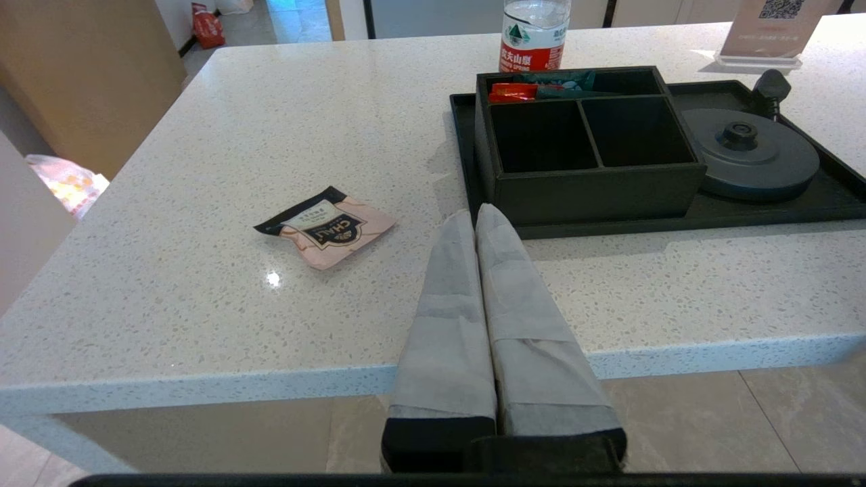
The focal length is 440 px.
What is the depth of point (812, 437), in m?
1.079
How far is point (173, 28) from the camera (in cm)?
281.9
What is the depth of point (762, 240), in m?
0.367
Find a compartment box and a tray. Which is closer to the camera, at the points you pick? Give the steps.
Compartment box: at (590, 159), depth ≈ 35.0 cm
Tray: at (831, 200), depth ≈ 39.2 cm
Comparison: 35.0 < 39.2
Answer: compartment box
